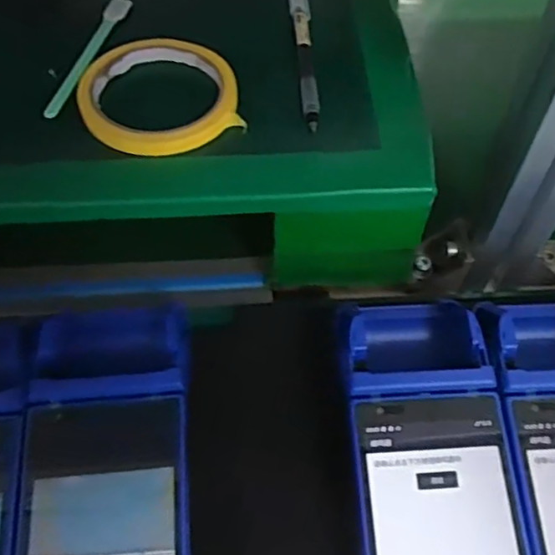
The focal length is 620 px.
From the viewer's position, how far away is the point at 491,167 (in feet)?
1.174

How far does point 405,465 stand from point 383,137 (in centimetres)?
18.3

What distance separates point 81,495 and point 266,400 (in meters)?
0.116

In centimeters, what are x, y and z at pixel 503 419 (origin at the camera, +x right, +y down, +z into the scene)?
(11.8, 7.4, 32.4)

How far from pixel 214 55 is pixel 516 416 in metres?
0.269

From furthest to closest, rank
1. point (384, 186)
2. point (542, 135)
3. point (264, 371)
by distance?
point (264, 371) → point (384, 186) → point (542, 135)

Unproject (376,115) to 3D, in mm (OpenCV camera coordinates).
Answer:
(59, -97, 369)

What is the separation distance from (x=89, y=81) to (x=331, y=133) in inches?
5.68

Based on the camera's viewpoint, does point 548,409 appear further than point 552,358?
No

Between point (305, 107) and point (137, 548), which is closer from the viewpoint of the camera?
point (137, 548)

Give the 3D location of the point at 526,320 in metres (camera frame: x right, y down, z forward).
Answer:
(0.152, 0.026, 0.377)

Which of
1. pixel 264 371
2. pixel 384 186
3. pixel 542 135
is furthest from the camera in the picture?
pixel 264 371

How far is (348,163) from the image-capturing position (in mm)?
356

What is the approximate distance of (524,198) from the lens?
34.1 centimetres

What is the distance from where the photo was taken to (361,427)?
1.054 ft

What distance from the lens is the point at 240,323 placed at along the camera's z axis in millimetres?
398

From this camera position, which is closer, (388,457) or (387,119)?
(388,457)

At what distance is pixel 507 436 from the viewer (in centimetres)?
32.0

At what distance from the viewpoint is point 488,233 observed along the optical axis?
37.2cm

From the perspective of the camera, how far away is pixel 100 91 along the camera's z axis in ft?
1.207

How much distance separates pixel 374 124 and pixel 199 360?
0.177 m

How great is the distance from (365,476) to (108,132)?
22.7cm

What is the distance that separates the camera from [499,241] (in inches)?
14.80
